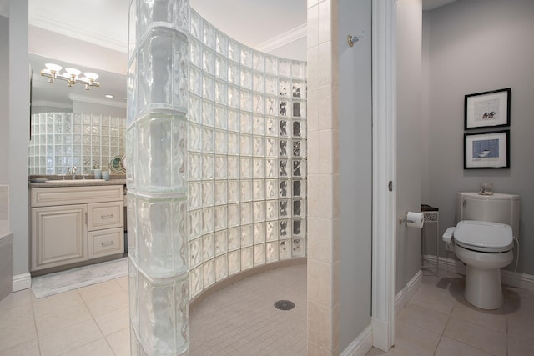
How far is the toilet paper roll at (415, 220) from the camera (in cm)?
167.2
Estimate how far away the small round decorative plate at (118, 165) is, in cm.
361.1
